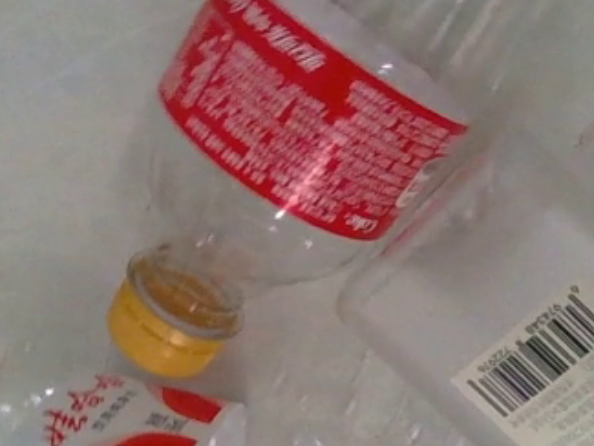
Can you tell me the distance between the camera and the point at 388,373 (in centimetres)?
20.7

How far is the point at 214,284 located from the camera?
0.171 metres

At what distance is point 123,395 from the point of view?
0.203 metres

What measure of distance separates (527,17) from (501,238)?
69mm

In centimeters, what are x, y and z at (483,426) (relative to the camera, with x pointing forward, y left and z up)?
(14.1, -3.8, -4.1)

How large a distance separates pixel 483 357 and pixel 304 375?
87 millimetres

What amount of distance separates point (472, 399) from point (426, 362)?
1.2cm

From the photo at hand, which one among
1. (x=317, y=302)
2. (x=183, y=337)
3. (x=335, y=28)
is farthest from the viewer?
(x=317, y=302)

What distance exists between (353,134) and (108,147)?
106 mm

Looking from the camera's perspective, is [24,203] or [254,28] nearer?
[254,28]

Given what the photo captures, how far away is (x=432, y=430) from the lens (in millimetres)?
207

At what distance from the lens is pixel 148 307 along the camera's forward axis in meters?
0.170

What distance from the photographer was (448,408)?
0.473ft

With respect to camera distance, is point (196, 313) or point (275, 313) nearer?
point (196, 313)

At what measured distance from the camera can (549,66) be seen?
176 mm

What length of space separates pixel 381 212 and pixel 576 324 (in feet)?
0.140

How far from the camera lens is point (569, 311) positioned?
0.131m

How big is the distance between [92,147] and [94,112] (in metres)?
0.010

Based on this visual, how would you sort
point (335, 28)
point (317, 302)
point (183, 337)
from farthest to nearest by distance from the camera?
point (317, 302), point (183, 337), point (335, 28)

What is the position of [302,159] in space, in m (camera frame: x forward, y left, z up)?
(0.132, -0.001, 0.011)

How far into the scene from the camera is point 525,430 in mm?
137

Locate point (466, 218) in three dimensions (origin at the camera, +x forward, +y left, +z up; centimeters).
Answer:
(13.7, -3.3, 0.1)

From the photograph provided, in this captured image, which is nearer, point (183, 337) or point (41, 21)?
point (183, 337)
